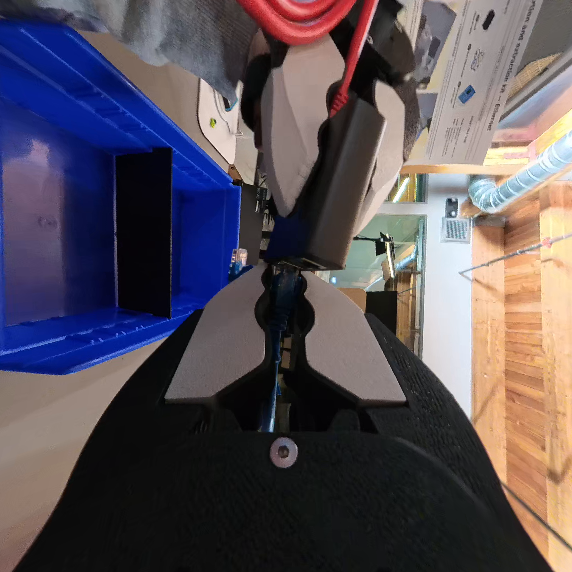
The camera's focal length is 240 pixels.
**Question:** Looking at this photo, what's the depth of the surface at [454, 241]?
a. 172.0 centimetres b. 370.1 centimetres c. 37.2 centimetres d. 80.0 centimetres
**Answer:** b

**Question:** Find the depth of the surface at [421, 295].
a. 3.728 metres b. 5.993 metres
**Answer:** a

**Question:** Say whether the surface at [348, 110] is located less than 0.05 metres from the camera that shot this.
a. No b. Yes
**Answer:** a

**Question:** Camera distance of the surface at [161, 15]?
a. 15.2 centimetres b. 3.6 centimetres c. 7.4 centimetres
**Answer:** a

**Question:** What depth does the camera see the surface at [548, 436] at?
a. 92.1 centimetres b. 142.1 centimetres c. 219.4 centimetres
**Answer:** c

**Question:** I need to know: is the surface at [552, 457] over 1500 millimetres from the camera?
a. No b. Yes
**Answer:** b

